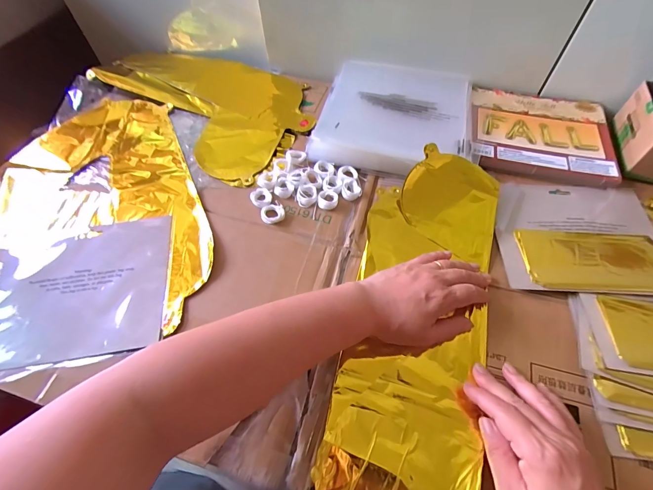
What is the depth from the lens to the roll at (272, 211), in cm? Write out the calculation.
Opposite edges: (261, 219), (284, 209)
Real span parallel to the image plane ~ 3.2 cm
Span in the image = sqrt((284 - 261)**2 + (219 - 209)**2) = 25 px
Focal length ~ 340 px
Distance = focal length * real span / span in the image = 340 * 3.2 / 25 = 43.5 cm
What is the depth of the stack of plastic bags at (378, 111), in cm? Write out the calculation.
Opposite edges: (318, 117), (467, 140)
Real span parallel to the image plane ~ 23.3 cm
Span in the image = sqrt((467 - 318)**2 + (140 - 117)**2) = 151 px
Distance = focal length * real span / span in the image = 340 * 23.3 / 151 = 52.5 cm
